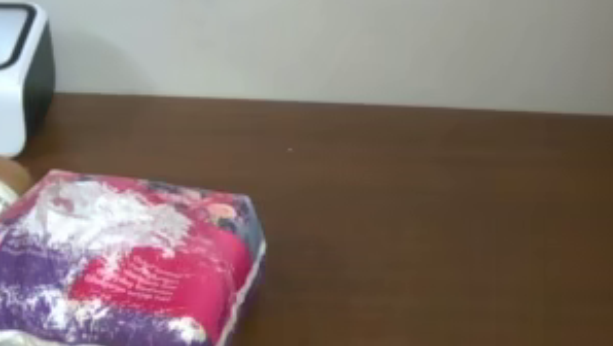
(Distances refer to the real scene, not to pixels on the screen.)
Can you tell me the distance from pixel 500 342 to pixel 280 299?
0.121m

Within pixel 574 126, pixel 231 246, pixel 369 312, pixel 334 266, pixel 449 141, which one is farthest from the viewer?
pixel 574 126

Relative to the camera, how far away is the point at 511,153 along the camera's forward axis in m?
0.554

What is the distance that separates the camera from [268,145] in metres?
0.549

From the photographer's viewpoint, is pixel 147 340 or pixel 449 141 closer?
pixel 147 340

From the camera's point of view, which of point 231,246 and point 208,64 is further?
point 208,64

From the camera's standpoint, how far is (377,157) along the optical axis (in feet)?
1.755

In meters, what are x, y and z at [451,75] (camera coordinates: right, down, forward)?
(0.133, -0.089, 0.619)

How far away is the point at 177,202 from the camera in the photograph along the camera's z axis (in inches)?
13.80

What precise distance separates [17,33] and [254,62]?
202mm

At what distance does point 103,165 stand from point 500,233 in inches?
11.52

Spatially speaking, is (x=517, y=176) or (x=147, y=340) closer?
(x=147, y=340)

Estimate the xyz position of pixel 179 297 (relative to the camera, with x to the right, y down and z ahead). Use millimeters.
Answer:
(-54, 53, 282)

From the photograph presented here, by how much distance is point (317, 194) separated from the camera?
481 millimetres

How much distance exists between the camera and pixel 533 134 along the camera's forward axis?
0.589 meters

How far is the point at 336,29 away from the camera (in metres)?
0.599

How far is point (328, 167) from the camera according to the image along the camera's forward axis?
1.695 ft

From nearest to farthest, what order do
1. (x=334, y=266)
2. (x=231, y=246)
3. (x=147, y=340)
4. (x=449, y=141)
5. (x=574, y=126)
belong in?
(x=147, y=340)
(x=231, y=246)
(x=334, y=266)
(x=449, y=141)
(x=574, y=126)

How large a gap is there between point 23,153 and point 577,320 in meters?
0.408

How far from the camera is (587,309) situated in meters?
0.382

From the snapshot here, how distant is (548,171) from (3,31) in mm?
443

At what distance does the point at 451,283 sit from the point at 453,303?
0.020 meters

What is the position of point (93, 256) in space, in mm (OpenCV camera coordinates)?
(-94, 37, 293)
